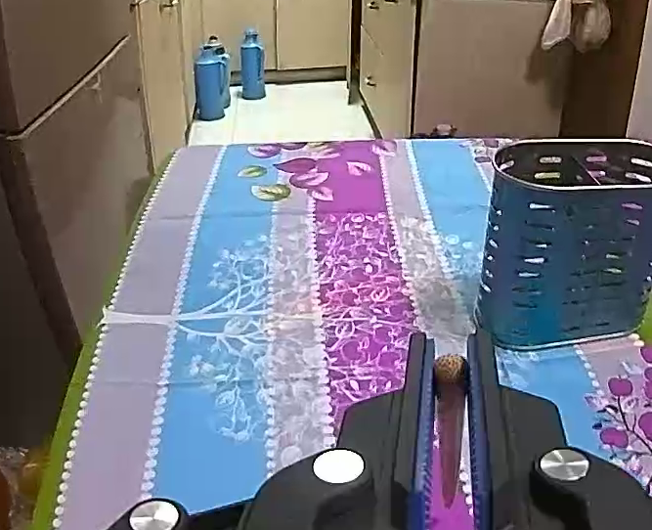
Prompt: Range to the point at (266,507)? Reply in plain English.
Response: Maybe 3.1 inches.

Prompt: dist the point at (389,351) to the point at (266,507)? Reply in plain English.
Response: They're about 14.9 inches apart.

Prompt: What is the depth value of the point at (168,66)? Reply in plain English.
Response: Roughly 77.9 inches.

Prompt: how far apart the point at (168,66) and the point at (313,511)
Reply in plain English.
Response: approx 82.8 inches

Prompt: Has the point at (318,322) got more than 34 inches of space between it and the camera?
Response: no

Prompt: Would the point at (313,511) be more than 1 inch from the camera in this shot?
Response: yes

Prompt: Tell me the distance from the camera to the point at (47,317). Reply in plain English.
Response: 36.3 inches.

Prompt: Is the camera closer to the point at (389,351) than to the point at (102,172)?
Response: yes

